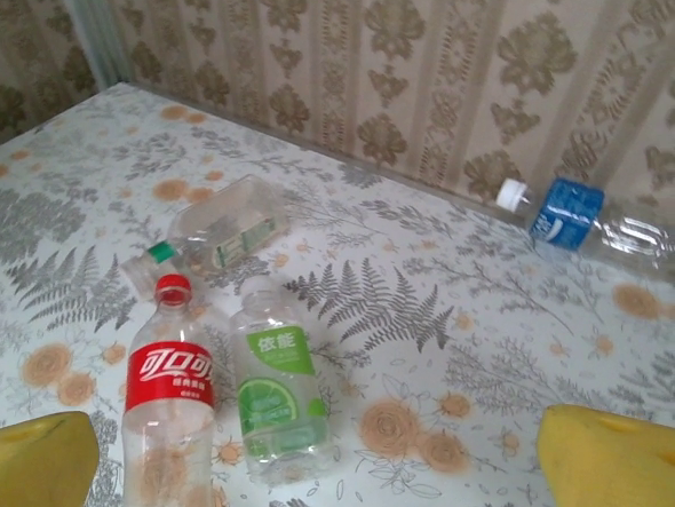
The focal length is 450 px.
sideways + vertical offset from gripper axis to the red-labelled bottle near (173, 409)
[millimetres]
The gripper should go 92 millimetres left and 142 millimetres down.
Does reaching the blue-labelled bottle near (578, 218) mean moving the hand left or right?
The blue-labelled bottle near (578, 218)? right.
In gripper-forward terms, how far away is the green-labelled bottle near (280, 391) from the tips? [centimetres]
16.3 centimetres along the approach axis.
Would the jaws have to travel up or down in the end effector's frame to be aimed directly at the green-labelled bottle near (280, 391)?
Move down.
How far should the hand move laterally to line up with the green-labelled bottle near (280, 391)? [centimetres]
2.1 centimetres left or so.
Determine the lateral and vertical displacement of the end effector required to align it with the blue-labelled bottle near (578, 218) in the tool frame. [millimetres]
Move 247 millimetres right and 67 millimetres down.
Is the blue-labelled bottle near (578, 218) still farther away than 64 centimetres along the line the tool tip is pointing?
No.
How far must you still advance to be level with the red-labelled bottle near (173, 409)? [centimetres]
Around 15.6 centimetres to go.
